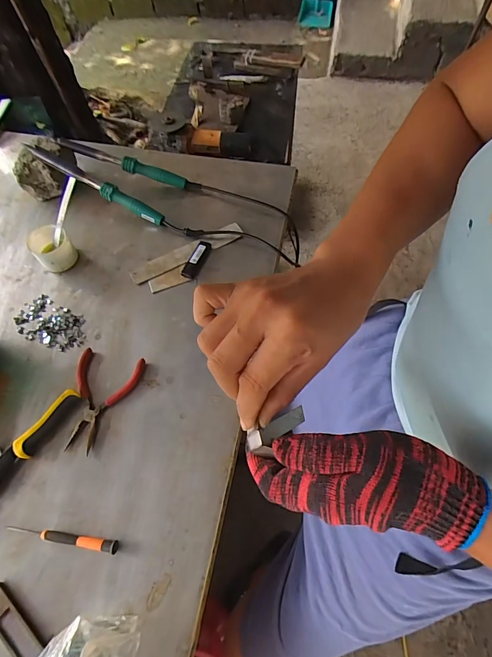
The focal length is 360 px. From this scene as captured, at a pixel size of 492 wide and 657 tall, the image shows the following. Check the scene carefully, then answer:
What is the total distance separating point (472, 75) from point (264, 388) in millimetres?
305

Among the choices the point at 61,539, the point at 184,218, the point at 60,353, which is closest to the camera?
the point at 61,539

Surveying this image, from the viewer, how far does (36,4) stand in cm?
131.5

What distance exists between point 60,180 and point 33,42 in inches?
42.66

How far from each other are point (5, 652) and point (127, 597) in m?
0.133

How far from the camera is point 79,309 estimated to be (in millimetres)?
613

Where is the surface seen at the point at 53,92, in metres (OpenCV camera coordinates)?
(-0.763, -0.937, 1.442)

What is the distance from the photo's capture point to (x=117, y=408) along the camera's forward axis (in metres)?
0.526

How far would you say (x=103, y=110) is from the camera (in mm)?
1960

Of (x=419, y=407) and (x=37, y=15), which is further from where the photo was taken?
(x=37, y=15)

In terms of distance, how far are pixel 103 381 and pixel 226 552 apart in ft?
2.271

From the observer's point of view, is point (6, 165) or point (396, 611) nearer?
point (396, 611)

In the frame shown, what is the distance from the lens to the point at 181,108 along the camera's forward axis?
47.42 inches

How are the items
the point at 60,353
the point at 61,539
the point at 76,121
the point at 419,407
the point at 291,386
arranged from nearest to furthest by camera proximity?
the point at 291,386, the point at 419,407, the point at 61,539, the point at 60,353, the point at 76,121

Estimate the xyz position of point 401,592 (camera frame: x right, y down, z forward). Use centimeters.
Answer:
(17.1, 29.0, 39.8)

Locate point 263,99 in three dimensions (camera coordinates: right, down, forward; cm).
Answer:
(5.4, -70.2, 111.3)

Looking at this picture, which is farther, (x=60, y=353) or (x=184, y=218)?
(x=184, y=218)

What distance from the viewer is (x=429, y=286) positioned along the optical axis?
0.314 m

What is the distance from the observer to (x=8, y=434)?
0.520 m

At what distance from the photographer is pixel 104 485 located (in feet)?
1.569

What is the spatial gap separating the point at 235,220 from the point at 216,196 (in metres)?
0.071

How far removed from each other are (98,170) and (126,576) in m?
0.748

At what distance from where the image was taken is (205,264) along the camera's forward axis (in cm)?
64.5
